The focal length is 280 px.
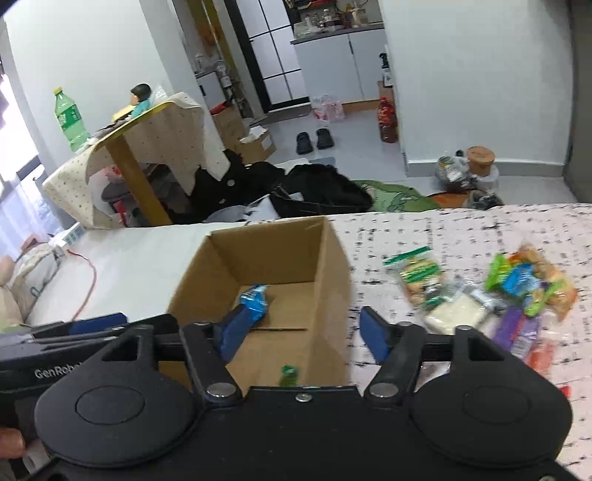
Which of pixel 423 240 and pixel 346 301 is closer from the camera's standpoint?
pixel 346 301

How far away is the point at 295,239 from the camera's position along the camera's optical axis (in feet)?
1.00

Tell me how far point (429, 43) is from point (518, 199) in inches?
31.26

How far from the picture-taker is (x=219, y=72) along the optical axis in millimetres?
2396

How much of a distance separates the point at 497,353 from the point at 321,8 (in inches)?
115.69

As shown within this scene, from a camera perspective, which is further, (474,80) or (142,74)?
(142,74)

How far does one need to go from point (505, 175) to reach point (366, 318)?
1.44 m

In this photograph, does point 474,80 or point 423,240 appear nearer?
point 423,240

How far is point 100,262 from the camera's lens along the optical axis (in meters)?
0.57

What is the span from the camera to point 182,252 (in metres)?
0.49

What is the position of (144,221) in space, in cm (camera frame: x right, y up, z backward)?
(-79.2, 10.6, -120.4)

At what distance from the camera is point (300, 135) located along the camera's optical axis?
71.11 inches

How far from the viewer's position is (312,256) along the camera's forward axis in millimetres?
314

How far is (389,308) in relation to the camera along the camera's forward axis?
0.29m

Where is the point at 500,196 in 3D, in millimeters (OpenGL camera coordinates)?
(889, 211, -1005)

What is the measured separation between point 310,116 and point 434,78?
1644 mm

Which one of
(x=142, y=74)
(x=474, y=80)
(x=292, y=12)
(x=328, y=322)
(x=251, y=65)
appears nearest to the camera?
(x=328, y=322)

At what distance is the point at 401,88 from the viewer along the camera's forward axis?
41.49 inches

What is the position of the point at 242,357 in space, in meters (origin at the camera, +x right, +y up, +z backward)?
(-0.070, -0.129, -0.288)

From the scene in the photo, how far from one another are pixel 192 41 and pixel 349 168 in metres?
2.42

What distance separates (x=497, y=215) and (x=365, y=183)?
3.435 feet

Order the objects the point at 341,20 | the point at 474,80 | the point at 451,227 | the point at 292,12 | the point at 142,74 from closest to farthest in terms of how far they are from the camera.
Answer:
the point at 451,227
the point at 474,80
the point at 142,74
the point at 341,20
the point at 292,12

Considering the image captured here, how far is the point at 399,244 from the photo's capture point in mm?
353
